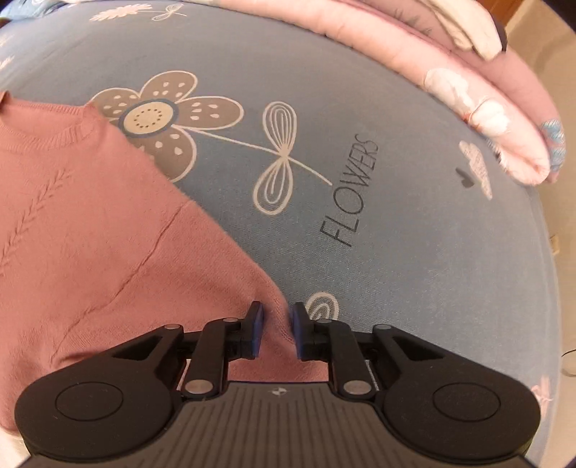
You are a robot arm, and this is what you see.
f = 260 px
i need the depth for the point at (262,228)
Report lengths in cm. Answer in JSON. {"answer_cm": 18.6}
What's the camera depth reading for the point at (385,222)? Report lengths in cm. Answer in JSON. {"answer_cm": 21.8}
is the point at (193,68) nearer to camera compared to the point at (96,246)
Answer in JSON. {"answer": false}
depth check: the point at (264,296) vs the point at (337,179), which is farther
Answer in JSON. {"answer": "point at (337,179)"}
Estimate depth: the point at (111,323). Report lengths in cm. Answer in JSON. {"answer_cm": 11.4}
